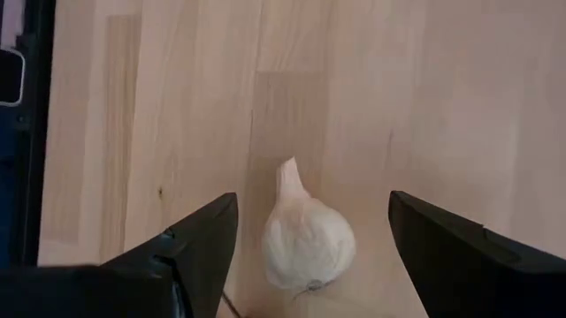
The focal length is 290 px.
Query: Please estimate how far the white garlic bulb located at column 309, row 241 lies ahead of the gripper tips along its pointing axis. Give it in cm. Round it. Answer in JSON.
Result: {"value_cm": 1}
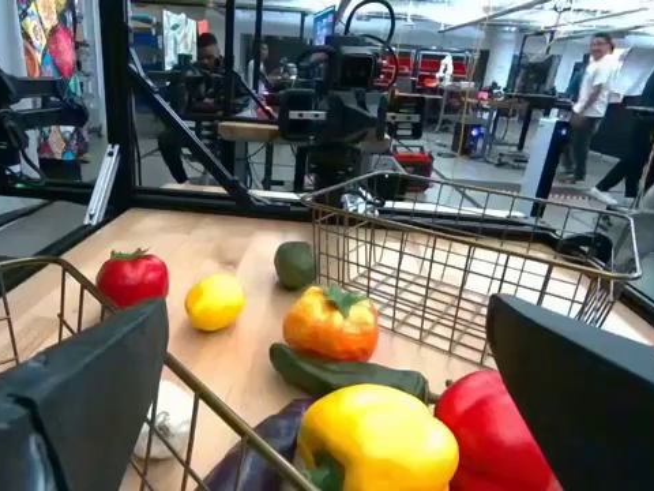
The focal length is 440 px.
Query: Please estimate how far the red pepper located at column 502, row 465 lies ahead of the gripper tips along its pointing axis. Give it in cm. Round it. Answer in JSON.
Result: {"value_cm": 9}
